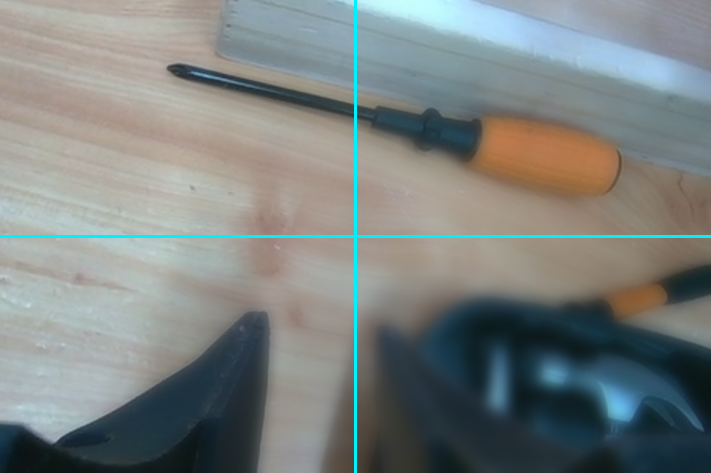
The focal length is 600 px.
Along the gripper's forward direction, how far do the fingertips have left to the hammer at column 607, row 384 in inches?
It's 1.1 in.

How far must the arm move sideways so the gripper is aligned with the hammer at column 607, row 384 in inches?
Roughly 4.2 in to the right.

